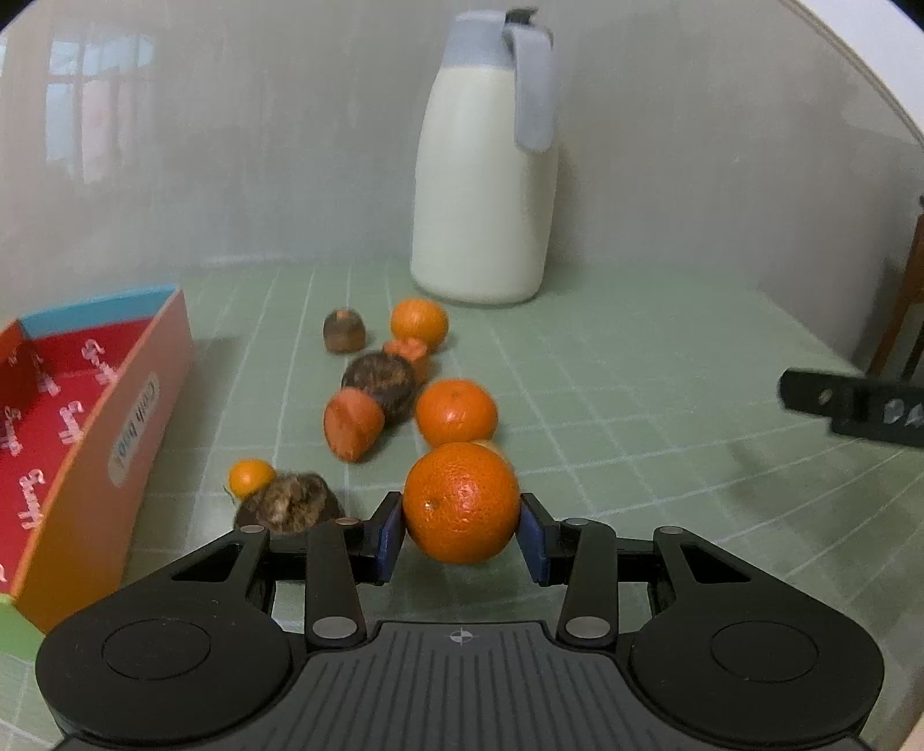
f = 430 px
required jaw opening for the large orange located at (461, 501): 1.5 in
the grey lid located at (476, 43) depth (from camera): 10.2 in
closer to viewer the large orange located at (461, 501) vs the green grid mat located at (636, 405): The large orange
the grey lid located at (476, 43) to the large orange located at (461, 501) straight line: 13.5 in
